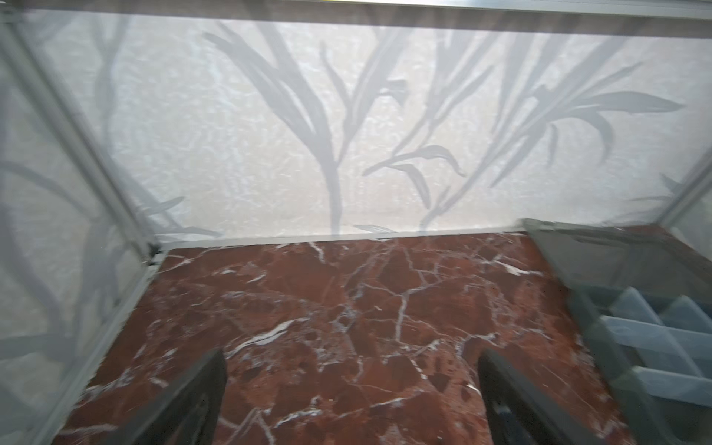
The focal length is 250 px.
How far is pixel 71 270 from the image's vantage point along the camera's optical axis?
15.26 inches

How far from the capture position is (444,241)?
1.766ft

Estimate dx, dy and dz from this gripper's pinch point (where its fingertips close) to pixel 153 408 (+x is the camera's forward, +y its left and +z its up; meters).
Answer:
(-0.028, 0.053, 0.005)

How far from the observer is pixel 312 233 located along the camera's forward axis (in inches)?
22.21

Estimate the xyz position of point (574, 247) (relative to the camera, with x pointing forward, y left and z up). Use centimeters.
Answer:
(53.2, -47.0, -5.1)

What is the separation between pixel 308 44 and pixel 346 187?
0.762ft

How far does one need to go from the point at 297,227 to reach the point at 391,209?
0.687 feet

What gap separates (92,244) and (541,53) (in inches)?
31.25

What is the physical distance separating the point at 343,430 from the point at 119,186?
0.52m

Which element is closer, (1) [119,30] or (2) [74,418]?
(2) [74,418]

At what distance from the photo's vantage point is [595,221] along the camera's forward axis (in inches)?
24.41

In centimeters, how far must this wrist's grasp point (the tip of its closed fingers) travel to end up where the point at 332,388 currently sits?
28.1

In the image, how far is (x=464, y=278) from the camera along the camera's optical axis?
0.47m

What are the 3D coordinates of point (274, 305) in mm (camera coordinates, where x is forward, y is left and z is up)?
(414, 133, -130)

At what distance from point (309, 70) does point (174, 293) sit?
0.41m

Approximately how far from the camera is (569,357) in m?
0.36

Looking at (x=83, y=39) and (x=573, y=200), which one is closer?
(x=83, y=39)

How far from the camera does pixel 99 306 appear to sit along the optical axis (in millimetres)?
431

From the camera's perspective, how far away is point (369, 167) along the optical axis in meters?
0.48

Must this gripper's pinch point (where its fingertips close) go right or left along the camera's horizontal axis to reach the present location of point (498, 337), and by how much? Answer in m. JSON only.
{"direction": "right", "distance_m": 0.222}

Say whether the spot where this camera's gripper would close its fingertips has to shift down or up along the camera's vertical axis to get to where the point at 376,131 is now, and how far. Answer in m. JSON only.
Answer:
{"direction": "up", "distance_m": 0.201}

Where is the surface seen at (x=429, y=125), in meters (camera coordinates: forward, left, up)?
(0.448, -0.134, 0.162)

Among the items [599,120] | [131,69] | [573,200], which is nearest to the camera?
[131,69]

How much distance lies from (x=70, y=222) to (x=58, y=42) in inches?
9.24

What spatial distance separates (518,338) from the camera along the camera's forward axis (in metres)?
0.38

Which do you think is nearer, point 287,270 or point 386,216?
point 287,270

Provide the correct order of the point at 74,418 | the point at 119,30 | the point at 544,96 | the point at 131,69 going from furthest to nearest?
the point at 544,96, the point at 131,69, the point at 119,30, the point at 74,418
